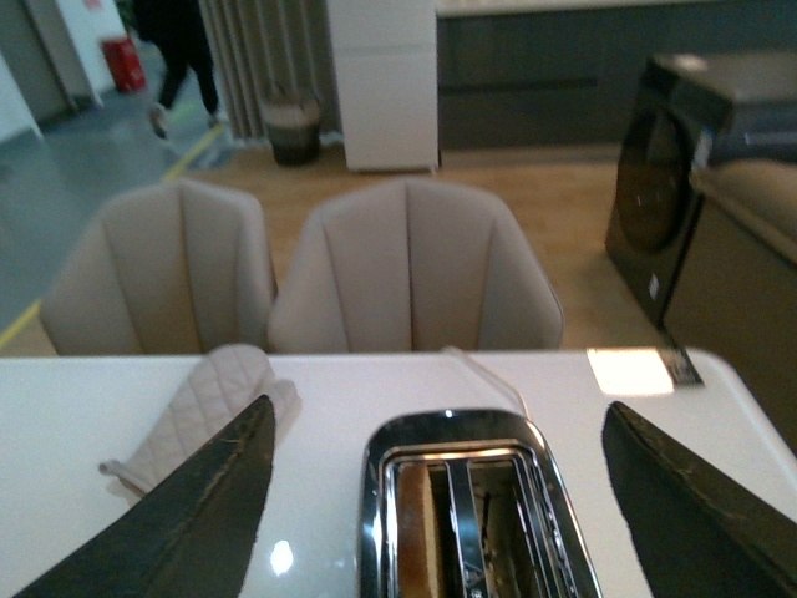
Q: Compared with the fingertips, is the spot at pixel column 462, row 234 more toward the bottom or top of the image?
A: Top.
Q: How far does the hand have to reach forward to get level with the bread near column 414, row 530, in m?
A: About 0.143 m.
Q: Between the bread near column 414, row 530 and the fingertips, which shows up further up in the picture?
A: The fingertips.
